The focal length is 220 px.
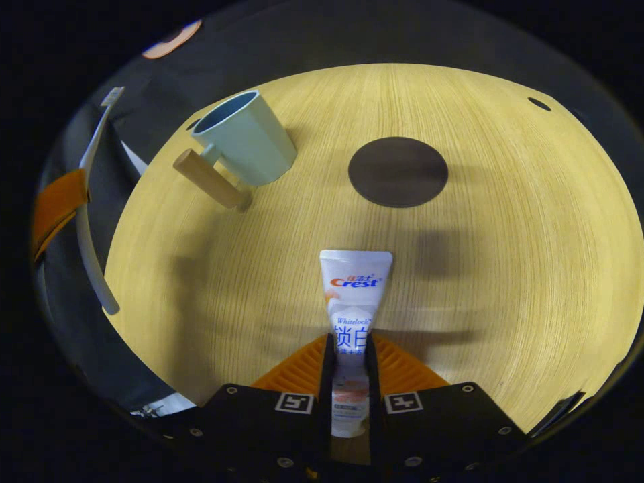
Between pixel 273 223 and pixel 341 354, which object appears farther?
pixel 273 223

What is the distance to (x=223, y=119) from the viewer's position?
194mm

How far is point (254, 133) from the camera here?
16.9 centimetres

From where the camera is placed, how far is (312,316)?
0.516ft

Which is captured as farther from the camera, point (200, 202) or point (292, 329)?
point (200, 202)

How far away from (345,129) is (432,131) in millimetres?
104

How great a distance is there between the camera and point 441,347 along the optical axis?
118mm

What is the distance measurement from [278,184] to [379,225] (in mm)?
121

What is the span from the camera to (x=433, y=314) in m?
0.13

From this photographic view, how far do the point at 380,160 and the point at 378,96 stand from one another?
0.17m

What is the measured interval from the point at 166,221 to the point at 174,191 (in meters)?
0.07

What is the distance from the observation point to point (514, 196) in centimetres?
13.7

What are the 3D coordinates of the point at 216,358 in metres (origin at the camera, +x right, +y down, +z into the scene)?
(-0.112, 0.132, 0.169)

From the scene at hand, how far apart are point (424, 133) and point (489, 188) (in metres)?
0.10

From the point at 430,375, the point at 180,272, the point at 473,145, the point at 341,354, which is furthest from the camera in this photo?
the point at 180,272

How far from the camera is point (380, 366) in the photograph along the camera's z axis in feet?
0.30

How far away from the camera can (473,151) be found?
16.7 cm

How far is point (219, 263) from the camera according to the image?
0.683 feet

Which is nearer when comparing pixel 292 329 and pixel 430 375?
pixel 430 375

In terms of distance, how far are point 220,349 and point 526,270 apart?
11.30 inches

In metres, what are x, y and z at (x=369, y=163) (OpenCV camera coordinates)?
(0.045, -0.087, 0.194)

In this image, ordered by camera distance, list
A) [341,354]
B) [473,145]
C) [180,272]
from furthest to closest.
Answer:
[180,272], [473,145], [341,354]

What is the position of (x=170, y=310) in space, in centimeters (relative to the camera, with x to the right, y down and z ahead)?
(-20.2, 9.9, 21.6)
